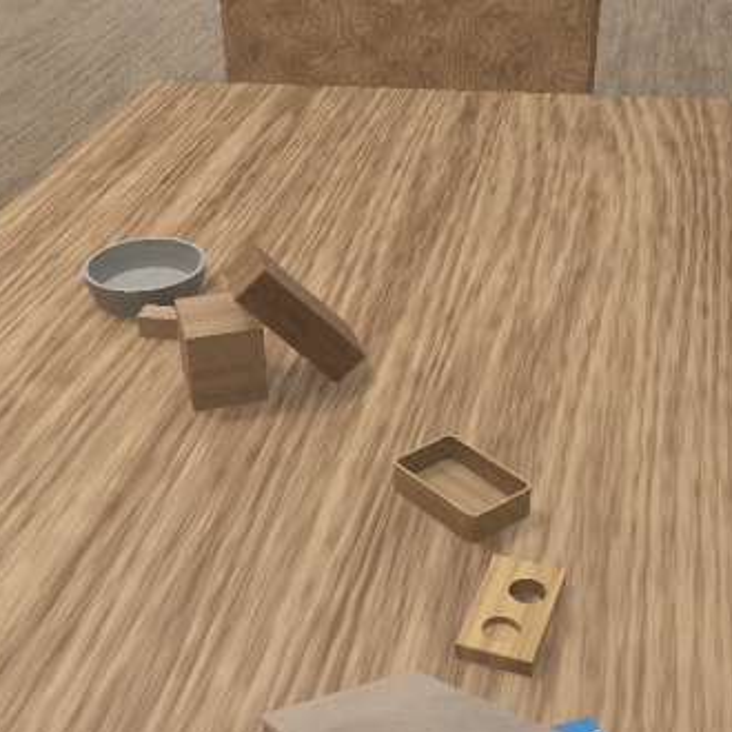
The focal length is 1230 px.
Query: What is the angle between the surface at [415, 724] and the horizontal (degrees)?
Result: 34
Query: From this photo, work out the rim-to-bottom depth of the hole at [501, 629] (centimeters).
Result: 0.5
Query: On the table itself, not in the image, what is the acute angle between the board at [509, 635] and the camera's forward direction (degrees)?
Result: 21
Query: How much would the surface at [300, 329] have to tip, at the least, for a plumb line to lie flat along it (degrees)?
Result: 0
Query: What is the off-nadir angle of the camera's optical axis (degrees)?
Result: 60
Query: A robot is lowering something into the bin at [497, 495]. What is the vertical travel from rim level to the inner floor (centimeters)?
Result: 1.6
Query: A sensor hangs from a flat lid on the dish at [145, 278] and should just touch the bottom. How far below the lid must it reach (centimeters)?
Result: 2.1
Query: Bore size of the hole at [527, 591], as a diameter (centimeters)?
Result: 1.8
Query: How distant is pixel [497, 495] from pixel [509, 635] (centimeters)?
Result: 11.4
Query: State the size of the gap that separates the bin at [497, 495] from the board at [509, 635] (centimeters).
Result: 2.1
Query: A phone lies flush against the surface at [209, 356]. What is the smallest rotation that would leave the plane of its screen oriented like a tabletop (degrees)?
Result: 90
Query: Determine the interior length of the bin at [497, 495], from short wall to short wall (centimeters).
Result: 6.4
